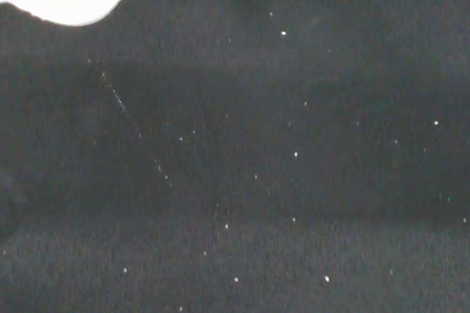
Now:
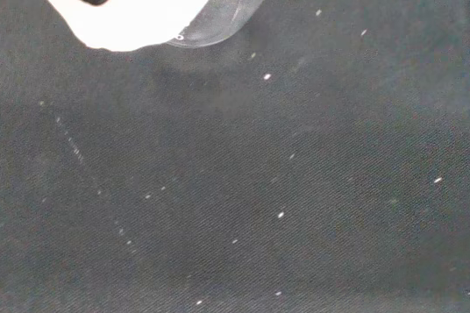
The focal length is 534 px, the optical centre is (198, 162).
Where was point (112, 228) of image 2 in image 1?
[152, 166]
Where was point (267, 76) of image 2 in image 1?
[283, 33]
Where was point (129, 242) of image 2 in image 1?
[166, 177]
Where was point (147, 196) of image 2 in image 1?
[180, 139]
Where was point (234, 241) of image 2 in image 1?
[255, 177]
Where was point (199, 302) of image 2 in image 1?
[226, 226]
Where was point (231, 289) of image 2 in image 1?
[254, 217]
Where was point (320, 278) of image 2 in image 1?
[330, 207]
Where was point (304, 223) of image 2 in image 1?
[317, 161]
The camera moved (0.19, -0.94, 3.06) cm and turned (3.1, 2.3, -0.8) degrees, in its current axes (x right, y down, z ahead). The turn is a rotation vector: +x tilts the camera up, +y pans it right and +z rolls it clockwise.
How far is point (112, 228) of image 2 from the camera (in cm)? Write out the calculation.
Match in image 1: (152, 166)
Lens distortion: small
Corrected for the turn = (152, 166) rotated by (-3.1, -2.3, 0.8) degrees = (130, 194)
Disparity in y = 194 - 228 = -34 px
Pixels from centre = 194 - 162 = 32 px
Depth = (focal length · move down - pixels from centre · move ahead) / disparity = (534 · (-0.94) - 32 · 3.06) / (-34) = (-501.96 - 97.92) / (-34) = -599.88 / (-34) = 17.6 cm
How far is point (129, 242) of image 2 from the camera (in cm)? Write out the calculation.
Match in image 1: (166, 177)
Lens distortion: small
Corrected for the turn = (166, 177) rotated by (-3.1, -2.3, 0.8) degrees = (144, 205)
Disparity in y = 205 - 242 = -37 px
Pixels from centre = 205 - 162 = 43 px
Depth = (focal length · move down - pixels from centre · move ahead) / disparity = (534 · (-0.94) - 43 · 3.06) / (-37) = (-501.96 - 131.58) / (-37) = -633.54 / (-37) = 17.1 cm
